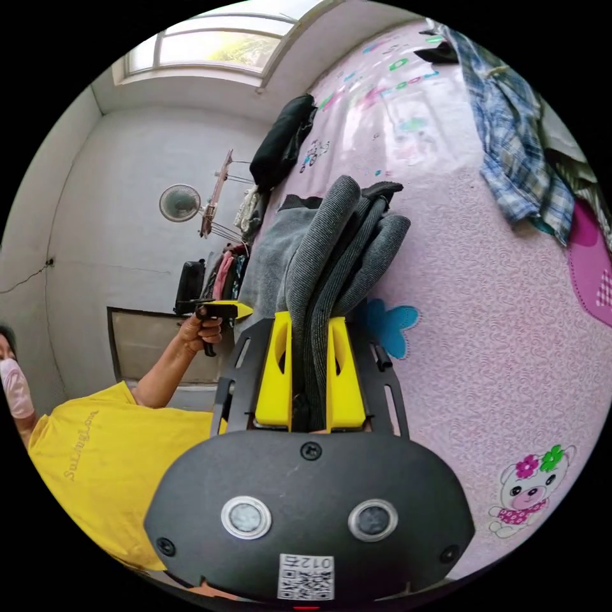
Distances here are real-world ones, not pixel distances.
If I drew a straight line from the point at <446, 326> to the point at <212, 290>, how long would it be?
102.8 cm
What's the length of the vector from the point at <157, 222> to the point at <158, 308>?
98.5 cm
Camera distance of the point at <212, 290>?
91.7 cm
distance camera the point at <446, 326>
17.3 cm
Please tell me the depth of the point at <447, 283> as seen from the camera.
17.4 cm
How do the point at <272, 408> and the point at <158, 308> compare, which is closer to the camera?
The point at <272, 408>
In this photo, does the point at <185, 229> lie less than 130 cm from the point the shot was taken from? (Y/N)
N
